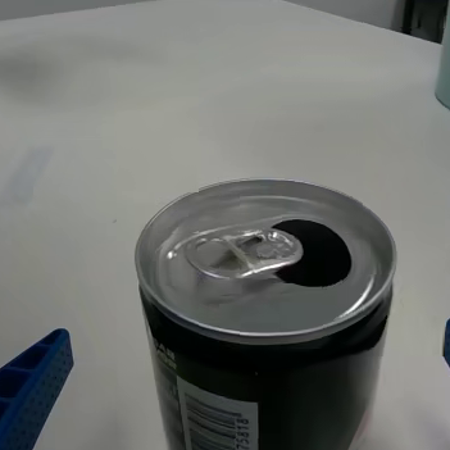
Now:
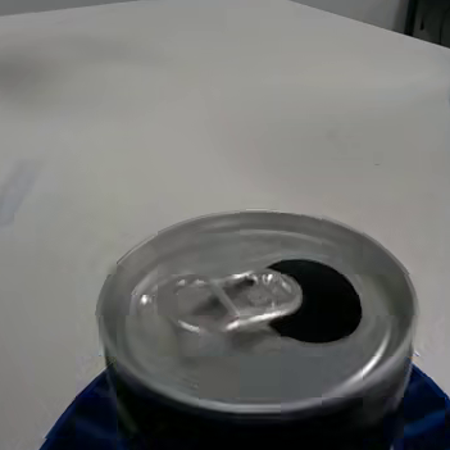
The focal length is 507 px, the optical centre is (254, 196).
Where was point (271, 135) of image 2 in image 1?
[264, 125]
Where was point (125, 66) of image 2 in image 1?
[127, 64]
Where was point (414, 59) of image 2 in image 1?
[403, 54]
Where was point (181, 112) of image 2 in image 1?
[180, 105]
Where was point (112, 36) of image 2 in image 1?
[114, 36]
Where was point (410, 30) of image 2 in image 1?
[408, 28]
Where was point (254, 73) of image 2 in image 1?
[250, 69]
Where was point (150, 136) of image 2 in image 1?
[152, 127]
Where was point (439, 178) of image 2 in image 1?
[419, 161]
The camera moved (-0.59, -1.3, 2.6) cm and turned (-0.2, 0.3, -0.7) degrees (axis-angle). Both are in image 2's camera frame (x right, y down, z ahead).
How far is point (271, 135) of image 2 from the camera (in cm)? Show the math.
Match in image 1: (264, 125)
Lens distortion: small
Without the rotation = (264, 125) rotated by (0.2, -0.3, 0.7) degrees = (262, 123)
Shift in y = 123 - 135 = -12 px
Pixels from centre = 123 - 196 = -73 px
Depth = (focal length * move down - pixels from centre * move ahead) / shift = (507 * (-1.3) - (-73) * 2.6) / (-12) = (-659.1 - (-189.8)) / (-12) = -469.3 / (-12) = 39.1 cm
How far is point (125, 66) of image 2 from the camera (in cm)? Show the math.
Match in image 1: (127, 64)
Lens distortion: small
Without the rotation = (127, 64) rotated by (0.2, -0.3, 0.7) degrees = (126, 60)
Shift in y = 60 - 66 = -6 px, too small to triangulate
Depth by eye: about 52.9 cm
